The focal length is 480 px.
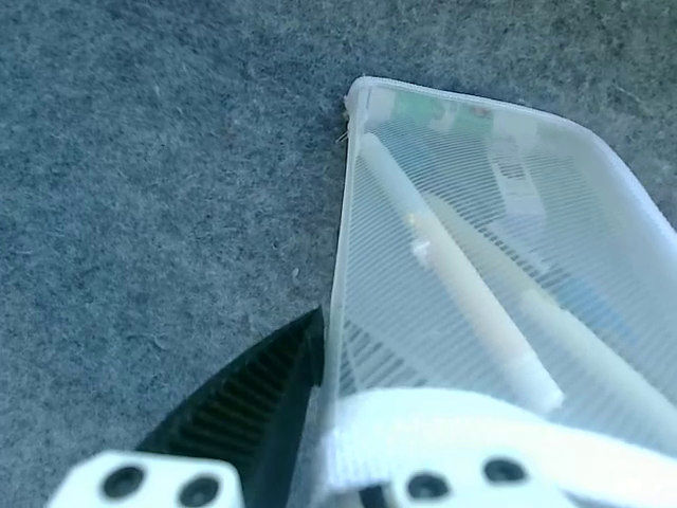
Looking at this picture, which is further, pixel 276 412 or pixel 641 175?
pixel 641 175

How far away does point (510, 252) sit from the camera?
0.220m

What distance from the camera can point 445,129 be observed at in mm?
233

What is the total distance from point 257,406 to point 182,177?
0.535 feet

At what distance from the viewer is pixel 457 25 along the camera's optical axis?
0.232 m

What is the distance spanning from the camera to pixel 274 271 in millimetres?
240

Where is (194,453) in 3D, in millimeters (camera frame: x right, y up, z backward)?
(-25, -35, -83)

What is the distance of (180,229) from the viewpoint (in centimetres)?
23.6

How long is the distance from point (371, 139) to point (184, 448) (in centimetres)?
17.0

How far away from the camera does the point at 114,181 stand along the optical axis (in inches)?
9.14

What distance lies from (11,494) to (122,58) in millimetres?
228

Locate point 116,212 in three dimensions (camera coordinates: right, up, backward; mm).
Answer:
(-109, 19, -234)

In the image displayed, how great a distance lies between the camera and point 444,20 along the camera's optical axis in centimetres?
23.1

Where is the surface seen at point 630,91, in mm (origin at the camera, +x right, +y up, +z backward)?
(144, 79, -237)

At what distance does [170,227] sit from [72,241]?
4.8 centimetres

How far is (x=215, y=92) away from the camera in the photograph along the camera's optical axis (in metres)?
0.231

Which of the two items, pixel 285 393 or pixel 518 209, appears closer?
pixel 285 393

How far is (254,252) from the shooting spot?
0.782 ft

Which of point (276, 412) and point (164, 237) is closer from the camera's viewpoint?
point (276, 412)
